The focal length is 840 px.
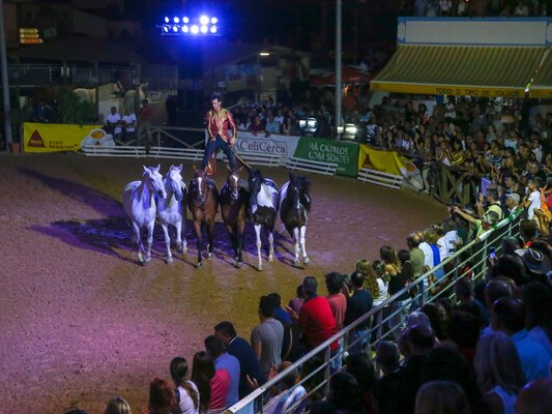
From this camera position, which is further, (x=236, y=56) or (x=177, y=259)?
(x=236, y=56)

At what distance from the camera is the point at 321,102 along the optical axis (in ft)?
103

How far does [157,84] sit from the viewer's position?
4017 centimetres

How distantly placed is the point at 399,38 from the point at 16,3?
2778cm

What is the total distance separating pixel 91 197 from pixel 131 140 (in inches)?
252

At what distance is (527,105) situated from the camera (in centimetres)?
2621

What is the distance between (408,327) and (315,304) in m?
2.62

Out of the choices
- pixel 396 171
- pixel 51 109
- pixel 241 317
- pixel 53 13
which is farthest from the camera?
pixel 53 13

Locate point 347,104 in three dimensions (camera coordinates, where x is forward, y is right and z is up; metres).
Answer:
(32.12, 2.72, 3.92)

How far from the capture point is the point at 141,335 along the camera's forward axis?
12621 mm

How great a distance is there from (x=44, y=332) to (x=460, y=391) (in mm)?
9609

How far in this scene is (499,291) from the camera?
21.8ft

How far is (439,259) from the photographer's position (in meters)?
11.5

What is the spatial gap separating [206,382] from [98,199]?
14514mm

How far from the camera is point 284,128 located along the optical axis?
89.3ft

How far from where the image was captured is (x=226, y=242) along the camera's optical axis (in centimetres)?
1795

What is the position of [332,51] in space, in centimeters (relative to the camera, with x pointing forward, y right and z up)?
(4372, 295, 807)

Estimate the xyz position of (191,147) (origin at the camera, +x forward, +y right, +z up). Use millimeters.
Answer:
(27209, -2731, 1915)

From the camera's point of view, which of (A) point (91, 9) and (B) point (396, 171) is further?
(A) point (91, 9)

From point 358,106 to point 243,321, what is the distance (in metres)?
20.3

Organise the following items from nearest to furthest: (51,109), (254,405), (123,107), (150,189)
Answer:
1. (254,405)
2. (150,189)
3. (51,109)
4. (123,107)

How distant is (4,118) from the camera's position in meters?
26.8

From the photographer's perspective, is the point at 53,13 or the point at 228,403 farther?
the point at 53,13
